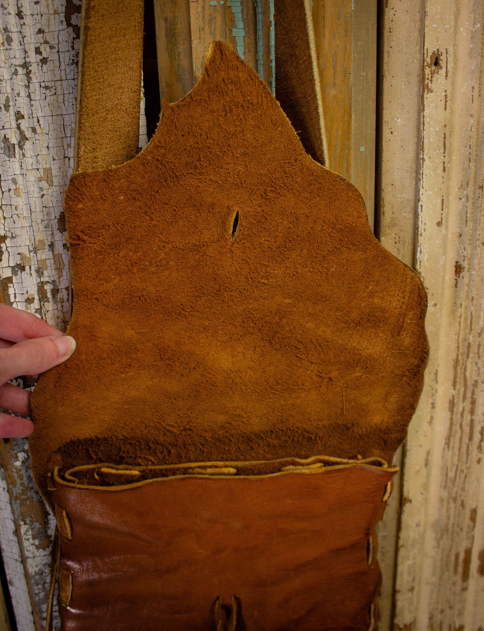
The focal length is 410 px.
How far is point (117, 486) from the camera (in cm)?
27.6
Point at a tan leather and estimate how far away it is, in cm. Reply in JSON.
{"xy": [228, 301], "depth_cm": 28.8}
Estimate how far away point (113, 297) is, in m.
0.279
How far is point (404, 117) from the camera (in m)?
0.323
